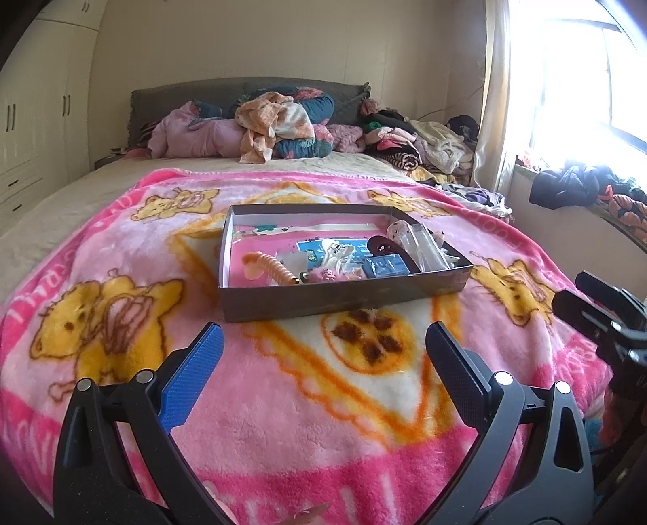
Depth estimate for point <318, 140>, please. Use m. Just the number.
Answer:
1.215
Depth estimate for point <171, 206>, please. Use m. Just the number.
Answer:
0.470
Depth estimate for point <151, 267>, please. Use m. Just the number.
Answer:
0.272
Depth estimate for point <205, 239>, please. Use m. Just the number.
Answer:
0.348
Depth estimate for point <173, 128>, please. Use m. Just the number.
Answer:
1.201
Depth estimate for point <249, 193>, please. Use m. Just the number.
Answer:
0.565
